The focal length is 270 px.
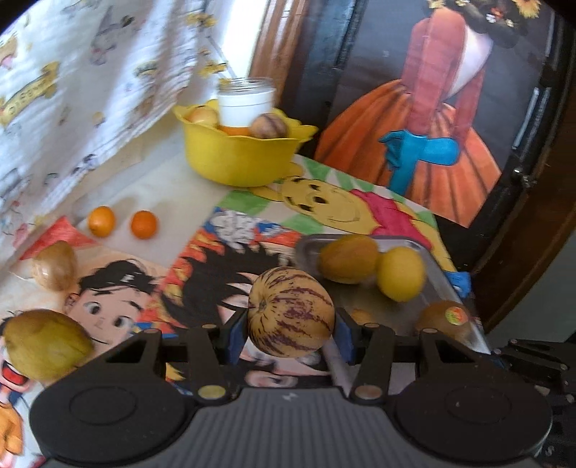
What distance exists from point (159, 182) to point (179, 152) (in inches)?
4.32

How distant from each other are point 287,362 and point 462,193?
82.4cm

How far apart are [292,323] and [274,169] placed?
29.6 centimetres

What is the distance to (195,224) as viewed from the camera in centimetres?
30.6

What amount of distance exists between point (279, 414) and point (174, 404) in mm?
26

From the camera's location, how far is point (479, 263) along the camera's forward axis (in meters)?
0.851

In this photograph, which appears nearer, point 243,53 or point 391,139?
point 243,53

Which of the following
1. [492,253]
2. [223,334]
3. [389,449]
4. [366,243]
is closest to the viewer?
[389,449]

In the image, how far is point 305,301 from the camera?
12.5 centimetres

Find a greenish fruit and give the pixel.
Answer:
(45, 344)

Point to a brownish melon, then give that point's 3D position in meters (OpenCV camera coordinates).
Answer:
(347,257), at (0.058, 0.008, 0.266)

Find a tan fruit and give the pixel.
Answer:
(55, 266)

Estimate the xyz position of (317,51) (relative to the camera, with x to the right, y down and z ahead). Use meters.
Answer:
(0.072, -0.524, 0.561)

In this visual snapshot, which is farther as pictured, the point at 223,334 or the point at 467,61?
the point at 467,61

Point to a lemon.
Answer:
[400,274]

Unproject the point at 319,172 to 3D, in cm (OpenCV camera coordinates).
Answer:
(5.7, -15.2, 51.0)

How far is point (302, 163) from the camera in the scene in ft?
1.700

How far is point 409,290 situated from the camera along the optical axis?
0.263 m

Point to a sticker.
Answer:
(457, 315)

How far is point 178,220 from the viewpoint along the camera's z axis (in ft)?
0.994

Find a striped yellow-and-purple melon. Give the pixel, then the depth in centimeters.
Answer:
(291, 311), 12.2 centimeters

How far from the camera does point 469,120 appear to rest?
58.8 centimetres

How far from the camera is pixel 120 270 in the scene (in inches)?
8.80
